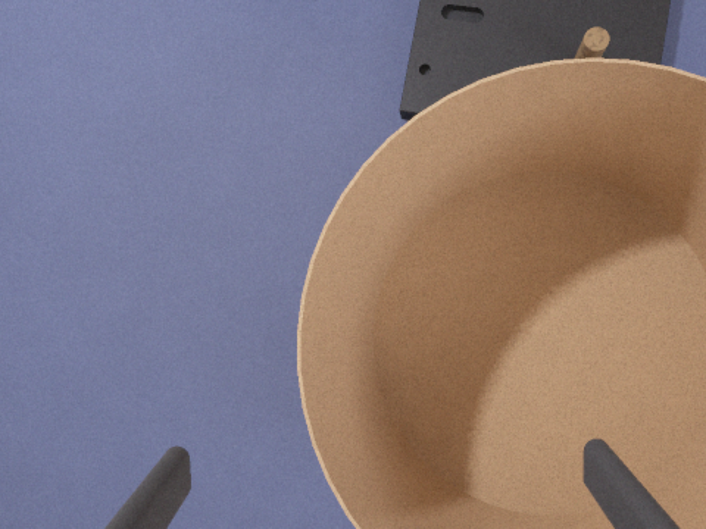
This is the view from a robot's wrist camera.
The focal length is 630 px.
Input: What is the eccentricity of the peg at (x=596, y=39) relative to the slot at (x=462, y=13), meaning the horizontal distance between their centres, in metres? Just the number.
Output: 0.079
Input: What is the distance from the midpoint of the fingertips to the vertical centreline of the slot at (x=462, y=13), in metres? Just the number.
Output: 0.223
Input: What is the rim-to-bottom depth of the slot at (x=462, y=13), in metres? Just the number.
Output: 0.007
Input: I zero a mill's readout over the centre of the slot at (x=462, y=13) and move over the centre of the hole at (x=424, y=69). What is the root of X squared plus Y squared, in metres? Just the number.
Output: 0.041
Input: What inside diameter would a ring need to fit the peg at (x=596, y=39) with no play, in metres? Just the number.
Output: 0.013
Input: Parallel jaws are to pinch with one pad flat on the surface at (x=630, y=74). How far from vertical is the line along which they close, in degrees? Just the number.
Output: 89
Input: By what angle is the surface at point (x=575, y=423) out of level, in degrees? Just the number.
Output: 0
